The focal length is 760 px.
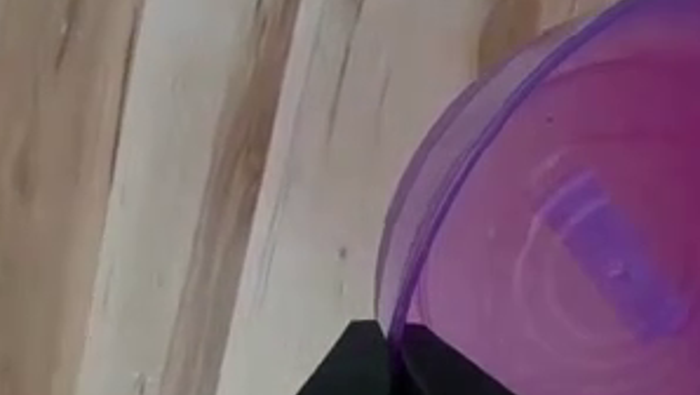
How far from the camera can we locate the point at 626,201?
0.143m

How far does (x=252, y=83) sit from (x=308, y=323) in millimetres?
78

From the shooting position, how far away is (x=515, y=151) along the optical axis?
0.136 metres

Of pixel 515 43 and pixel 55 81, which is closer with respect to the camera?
pixel 55 81

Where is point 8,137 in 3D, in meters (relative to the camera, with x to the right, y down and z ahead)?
(-0.099, -0.017, 0.218)

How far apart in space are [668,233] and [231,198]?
13.1 centimetres

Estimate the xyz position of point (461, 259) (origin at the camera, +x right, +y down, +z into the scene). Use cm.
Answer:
(1.9, 1.1, 13.5)

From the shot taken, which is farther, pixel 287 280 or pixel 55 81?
pixel 287 280

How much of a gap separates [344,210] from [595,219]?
109mm

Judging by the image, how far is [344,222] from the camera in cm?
24.2

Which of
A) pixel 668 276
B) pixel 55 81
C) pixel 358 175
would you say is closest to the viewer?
pixel 668 276

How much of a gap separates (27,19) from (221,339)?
0.365 feet

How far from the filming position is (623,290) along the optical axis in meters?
0.147

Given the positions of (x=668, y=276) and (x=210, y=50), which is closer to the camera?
(x=668, y=276)

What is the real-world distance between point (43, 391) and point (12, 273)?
0.039 meters

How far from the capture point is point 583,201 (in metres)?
0.142

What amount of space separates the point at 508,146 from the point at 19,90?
0.488 feet

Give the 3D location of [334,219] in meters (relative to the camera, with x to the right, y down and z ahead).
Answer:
(-0.005, 0.007, 0.242)

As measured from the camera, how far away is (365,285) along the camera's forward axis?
24.8 cm

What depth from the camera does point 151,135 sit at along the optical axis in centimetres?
22.6

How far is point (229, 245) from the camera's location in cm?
23.6

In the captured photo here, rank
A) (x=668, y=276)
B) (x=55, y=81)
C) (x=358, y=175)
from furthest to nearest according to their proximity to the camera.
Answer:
1. (x=358, y=175)
2. (x=55, y=81)
3. (x=668, y=276)

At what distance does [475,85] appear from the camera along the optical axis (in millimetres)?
242
